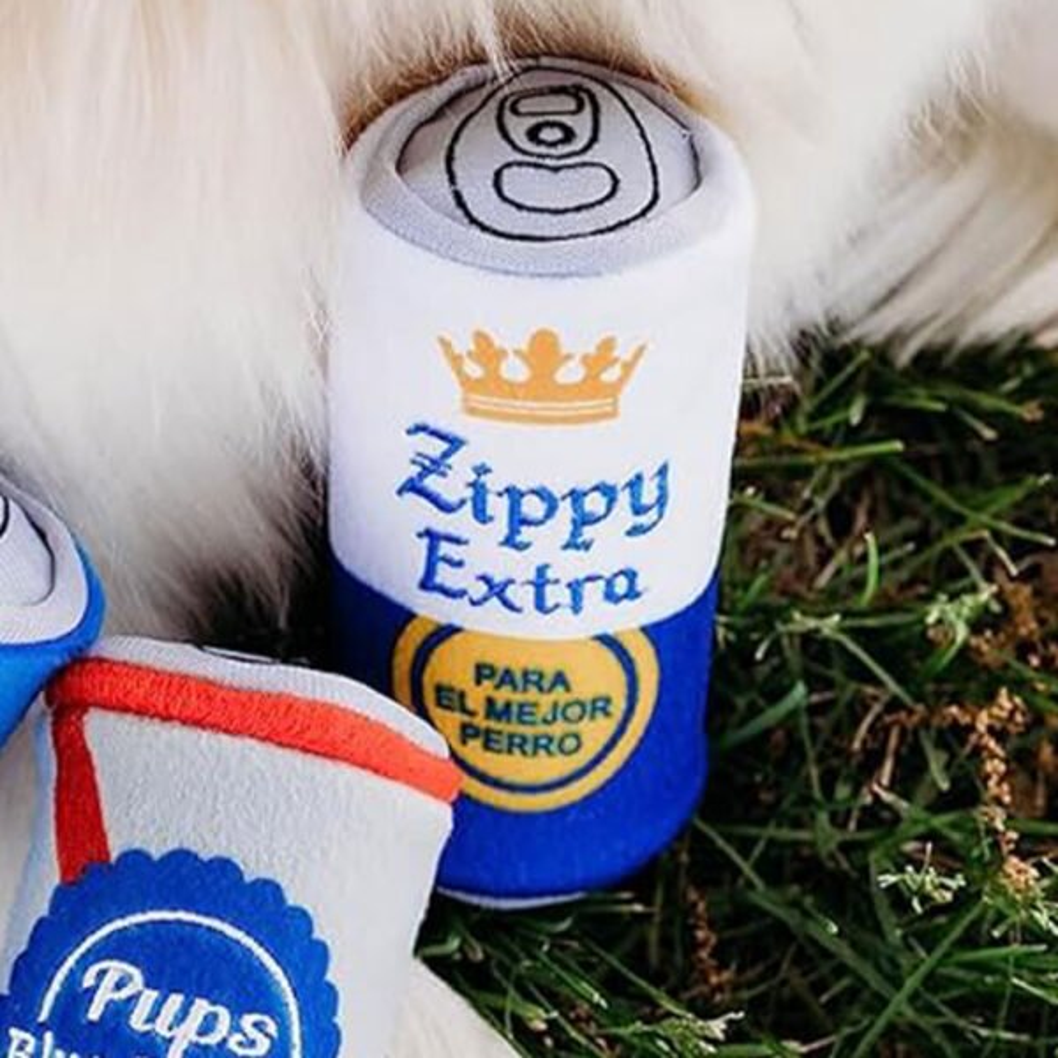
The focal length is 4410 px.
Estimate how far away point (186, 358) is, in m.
0.656
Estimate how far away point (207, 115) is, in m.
0.625
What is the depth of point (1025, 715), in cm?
75.7
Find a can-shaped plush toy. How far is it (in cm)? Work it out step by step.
Pixel: (540, 454)
Endpoints: (540, 59), (547, 898)
Span in the image = √((547 − 540)² + (898 − 59)²) = 839 px
Real span ≈ 12.5 cm
Distance = focal length × real span ÷ span in the image = 4410 × 12.5 ÷ 839 = 65.7 cm
